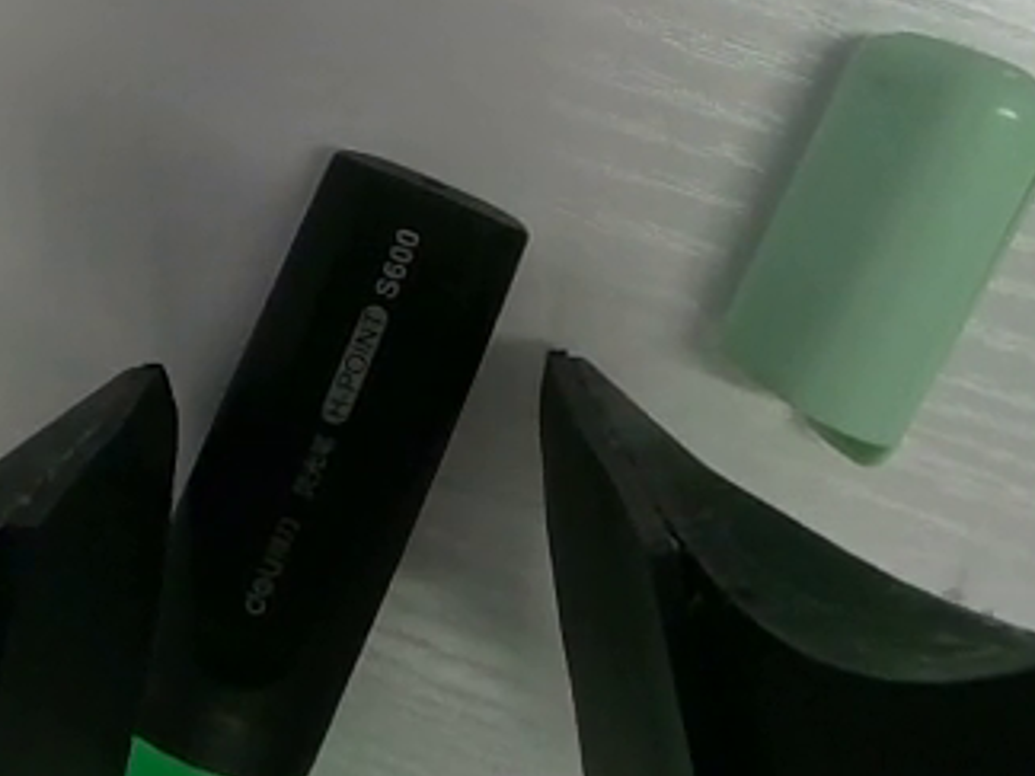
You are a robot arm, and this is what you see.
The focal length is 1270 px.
| longest extent of the green eraser @ (x=927, y=154) | 4.0 centimetres |
| the green eraser @ (x=927, y=154) breadth | 2.2 centimetres |
| camera depth of the green eraser @ (x=927, y=154) | 12.5 centimetres |
